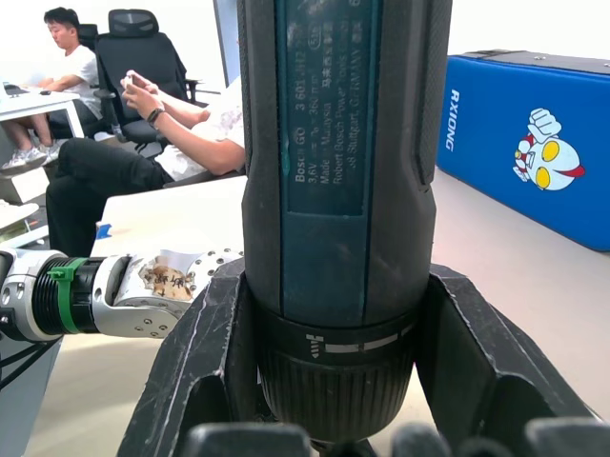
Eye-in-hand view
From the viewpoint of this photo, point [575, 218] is 44.6cm away.
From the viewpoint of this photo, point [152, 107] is 115.9cm away.
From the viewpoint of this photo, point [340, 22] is 5.4cm away.
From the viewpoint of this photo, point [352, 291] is 6.4cm away.
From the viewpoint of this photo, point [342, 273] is 6.3cm away.
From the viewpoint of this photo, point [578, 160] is 43.3cm away.
